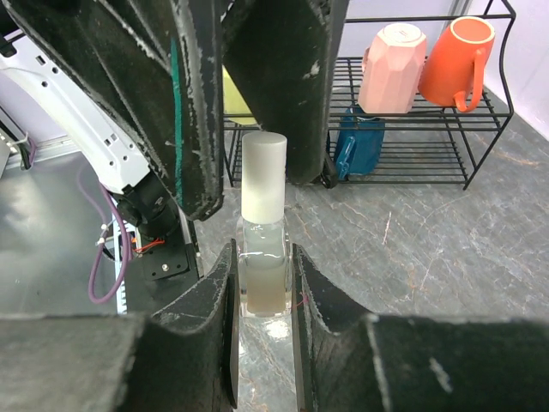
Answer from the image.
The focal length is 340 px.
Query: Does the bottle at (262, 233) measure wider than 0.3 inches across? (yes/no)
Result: Yes
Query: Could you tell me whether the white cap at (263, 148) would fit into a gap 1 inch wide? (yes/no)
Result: Yes
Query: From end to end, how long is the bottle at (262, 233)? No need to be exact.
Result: From one end to the other, the bottle at (262, 233) is roughly 3 inches.
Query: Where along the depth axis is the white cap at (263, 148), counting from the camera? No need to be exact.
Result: Judging by eye, the white cap at (263, 148) is 4 inches from the camera.
